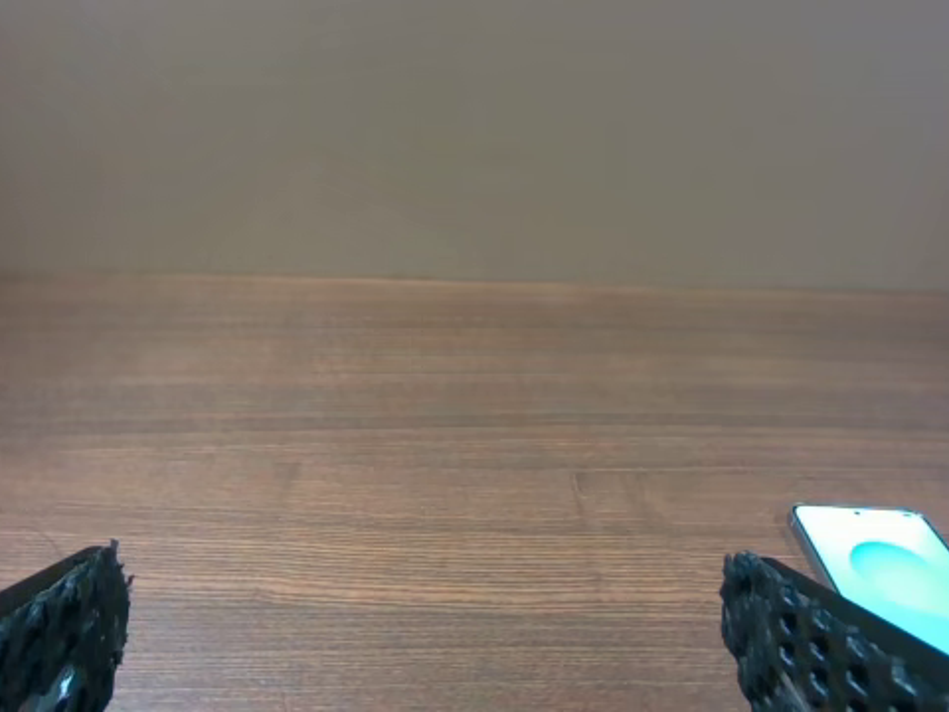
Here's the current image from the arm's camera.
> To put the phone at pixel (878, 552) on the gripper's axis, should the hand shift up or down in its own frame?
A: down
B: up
A
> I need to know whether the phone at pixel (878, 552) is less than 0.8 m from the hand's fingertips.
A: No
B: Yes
B
